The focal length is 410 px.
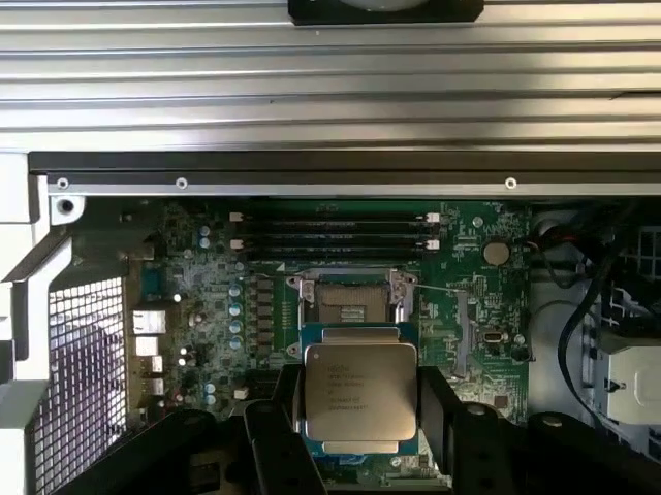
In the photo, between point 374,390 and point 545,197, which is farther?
point 545,197

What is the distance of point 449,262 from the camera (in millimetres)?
325

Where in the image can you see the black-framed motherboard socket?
(357,302)

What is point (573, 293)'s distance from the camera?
34.0 cm

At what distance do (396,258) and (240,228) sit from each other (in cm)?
12.5

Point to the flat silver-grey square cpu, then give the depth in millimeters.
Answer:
(359,398), 138 millimeters

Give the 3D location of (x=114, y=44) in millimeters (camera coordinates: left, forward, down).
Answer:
(182, 339, -175)

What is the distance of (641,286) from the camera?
0.280 m

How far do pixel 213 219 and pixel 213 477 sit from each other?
0.821 ft

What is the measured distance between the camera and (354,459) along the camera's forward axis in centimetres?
31.7

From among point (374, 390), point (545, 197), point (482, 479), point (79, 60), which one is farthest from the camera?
point (79, 60)

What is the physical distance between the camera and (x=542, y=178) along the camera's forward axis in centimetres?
17.0

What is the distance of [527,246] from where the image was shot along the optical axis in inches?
12.75

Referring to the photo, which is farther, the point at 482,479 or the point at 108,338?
the point at 108,338

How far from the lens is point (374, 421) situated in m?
0.137

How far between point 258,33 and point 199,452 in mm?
339

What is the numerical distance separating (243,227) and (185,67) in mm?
148

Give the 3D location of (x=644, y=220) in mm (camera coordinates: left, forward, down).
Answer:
(-222, 283, -23)

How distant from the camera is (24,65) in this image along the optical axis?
336 millimetres
